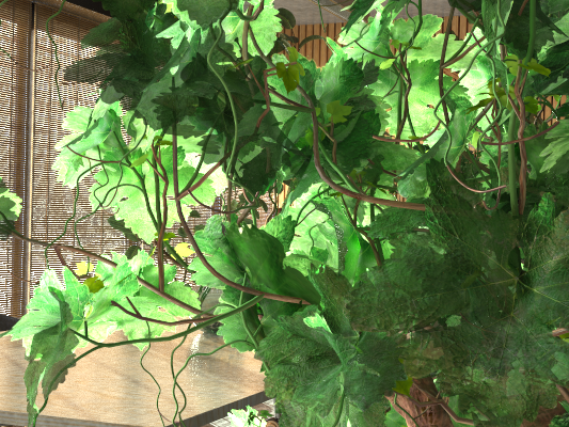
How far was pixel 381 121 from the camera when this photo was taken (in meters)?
0.75

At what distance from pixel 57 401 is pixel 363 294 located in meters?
2.70

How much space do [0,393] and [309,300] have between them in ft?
8.62

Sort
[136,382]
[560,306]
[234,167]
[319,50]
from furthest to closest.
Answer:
[319,50] > [136,382] > [234,167] > [560,306]

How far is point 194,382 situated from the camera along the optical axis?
10.9 feet

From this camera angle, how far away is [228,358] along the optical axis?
3898 millimetres

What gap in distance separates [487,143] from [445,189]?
19 cm

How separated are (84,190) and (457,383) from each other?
7547 mm

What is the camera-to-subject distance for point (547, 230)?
37 cm

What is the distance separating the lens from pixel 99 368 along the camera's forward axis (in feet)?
11.8

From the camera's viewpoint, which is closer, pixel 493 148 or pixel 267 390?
pixel 267 390

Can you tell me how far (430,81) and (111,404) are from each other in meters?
2.23

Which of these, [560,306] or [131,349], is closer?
[560,306]

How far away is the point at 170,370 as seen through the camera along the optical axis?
3.55m

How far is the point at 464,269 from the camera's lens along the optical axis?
1.25 feet

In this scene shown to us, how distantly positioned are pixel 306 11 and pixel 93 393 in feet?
21.4

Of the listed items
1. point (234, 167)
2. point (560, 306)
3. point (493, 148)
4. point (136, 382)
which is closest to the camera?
point (560, 306)

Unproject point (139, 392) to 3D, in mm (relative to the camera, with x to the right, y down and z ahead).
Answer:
(-470, 582, 3114)

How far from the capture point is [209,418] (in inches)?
111

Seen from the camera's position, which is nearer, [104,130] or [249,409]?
[104,130]

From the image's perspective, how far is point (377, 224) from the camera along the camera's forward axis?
65 cm

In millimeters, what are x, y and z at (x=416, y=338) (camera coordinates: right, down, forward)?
(52, 49, 370)

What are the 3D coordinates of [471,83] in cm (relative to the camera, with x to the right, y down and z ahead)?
(20, -14, 101)
